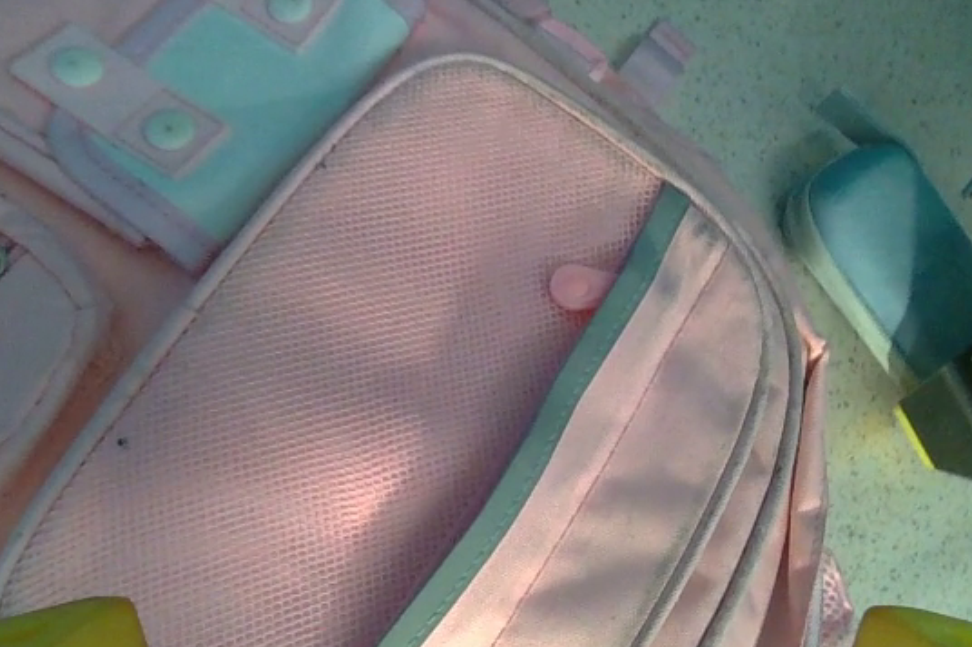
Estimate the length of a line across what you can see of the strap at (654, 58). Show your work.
True size ≈ 2.8 cm
Endpoints: (637, 45), (679, 79)
Size in pixels = √((679 - 637)² + (79 - 45)²) = 54 px
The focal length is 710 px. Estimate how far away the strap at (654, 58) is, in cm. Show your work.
Distance = focal length · true size / size in pixels = 710 · 2.8 / 54 = 36.8 cm
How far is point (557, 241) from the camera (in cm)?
20.2
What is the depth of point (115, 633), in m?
0.09
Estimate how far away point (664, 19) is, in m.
0.38
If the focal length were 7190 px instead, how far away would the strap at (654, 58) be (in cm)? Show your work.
Distance = focal length · true size / size in pixels = 7190 · 2.8 / 54 = 372.8 cm
